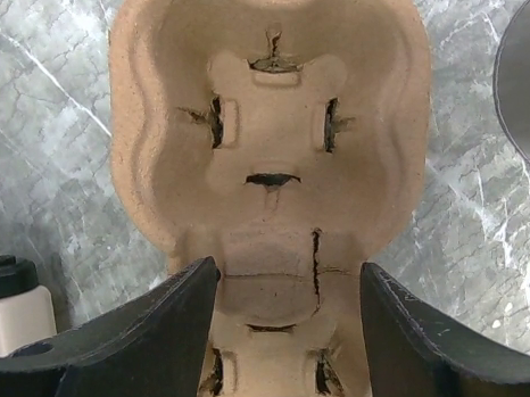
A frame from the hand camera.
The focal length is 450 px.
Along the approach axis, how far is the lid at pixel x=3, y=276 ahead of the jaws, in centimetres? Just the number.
1.7
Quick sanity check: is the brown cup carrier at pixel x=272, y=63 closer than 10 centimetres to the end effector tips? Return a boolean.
True
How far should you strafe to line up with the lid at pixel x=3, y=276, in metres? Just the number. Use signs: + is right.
-0.123
